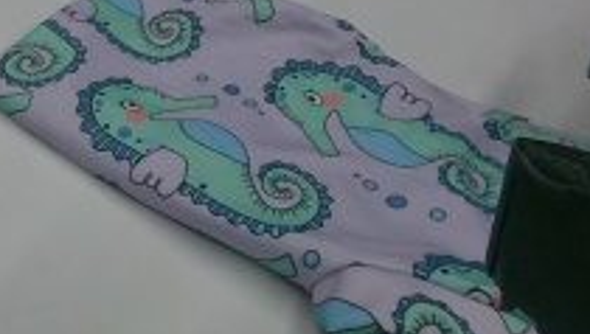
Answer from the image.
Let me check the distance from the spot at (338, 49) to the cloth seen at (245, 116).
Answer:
~6.7 centimeters
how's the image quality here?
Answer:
Low-res, a bit soft, dim lighting
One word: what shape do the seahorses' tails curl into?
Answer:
Spiral
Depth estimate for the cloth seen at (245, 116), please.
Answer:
~28.0 centimeters
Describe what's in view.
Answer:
A piece of lavender fabric printed with green cartoon seahorses and blue bubbles lies on a plain pale surface. A dark, blocky part, likely the gripper's, comes in at the right edge, next to the fabric.
